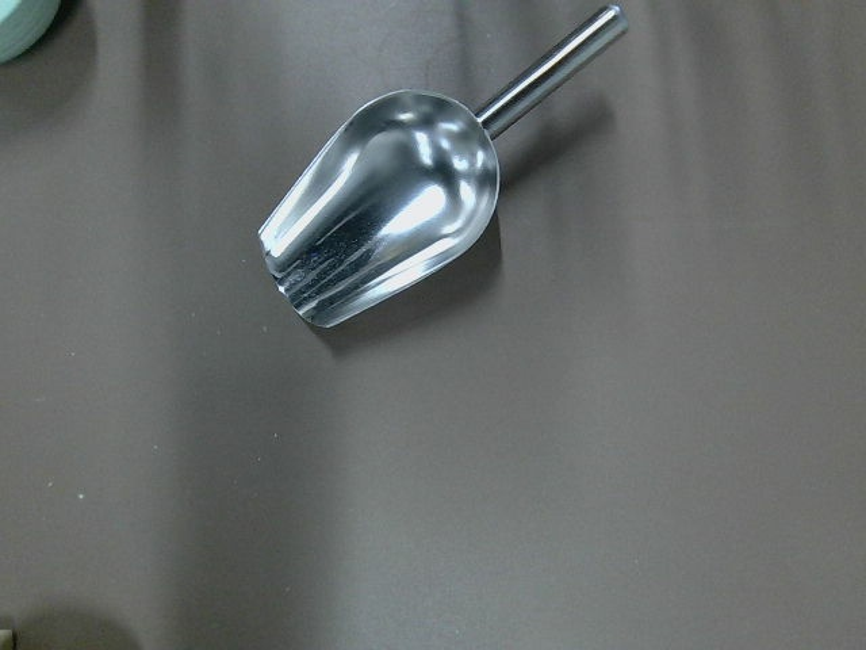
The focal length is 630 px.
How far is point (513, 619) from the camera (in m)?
0.35
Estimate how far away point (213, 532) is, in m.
0.36
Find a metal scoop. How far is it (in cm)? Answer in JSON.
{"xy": [395, 197], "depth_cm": 34.5}
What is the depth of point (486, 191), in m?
0.34
